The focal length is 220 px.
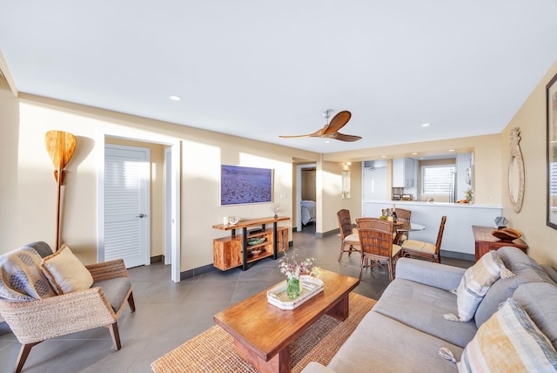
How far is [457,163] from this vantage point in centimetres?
688

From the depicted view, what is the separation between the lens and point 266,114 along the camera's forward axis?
2.89m

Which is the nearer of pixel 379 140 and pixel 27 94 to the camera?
pixel 27 94

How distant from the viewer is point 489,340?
3.24 feet

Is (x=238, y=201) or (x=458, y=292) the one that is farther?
(x=238, y=201)

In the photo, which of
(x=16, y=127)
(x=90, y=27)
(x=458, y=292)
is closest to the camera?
(x=90, y=27)

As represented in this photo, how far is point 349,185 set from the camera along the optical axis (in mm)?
7281

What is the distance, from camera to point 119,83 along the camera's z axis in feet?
6.60

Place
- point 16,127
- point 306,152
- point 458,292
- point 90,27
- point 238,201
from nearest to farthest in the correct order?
point 90,27, point 458,292, point 16,127, point 238,201, point 306,152

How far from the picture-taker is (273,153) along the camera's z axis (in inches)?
188

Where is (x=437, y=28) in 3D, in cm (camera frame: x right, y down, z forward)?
(96, -95, 131)

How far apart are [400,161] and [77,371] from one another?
25.5ft

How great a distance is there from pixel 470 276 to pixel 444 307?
0.32m

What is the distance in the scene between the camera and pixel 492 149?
3.94 metres

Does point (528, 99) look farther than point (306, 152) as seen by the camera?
No

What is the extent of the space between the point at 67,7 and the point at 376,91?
2.34 meters

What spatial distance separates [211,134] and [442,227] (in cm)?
388

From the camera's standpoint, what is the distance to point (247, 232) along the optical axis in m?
4.02

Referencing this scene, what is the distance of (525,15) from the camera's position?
3.96 feet

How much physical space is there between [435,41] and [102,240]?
3757 mm

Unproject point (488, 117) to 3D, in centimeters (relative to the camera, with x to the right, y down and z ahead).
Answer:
(290, -96, 300)

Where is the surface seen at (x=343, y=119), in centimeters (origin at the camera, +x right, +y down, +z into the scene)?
(64, -65, 213)

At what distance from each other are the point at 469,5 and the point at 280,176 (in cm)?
398
